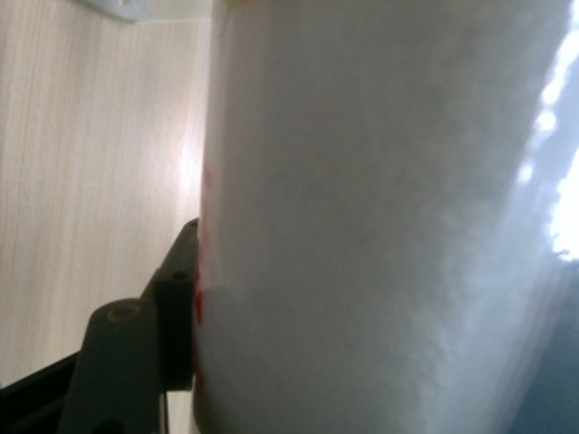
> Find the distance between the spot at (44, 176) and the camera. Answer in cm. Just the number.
15.7
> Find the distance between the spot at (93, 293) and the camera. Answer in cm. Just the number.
19.3
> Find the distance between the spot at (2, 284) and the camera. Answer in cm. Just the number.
14.7
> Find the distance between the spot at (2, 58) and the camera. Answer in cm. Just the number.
13.4
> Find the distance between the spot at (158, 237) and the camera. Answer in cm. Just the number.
23.8
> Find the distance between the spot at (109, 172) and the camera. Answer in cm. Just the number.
19.1
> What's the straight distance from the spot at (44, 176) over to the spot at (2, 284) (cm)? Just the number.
4.6
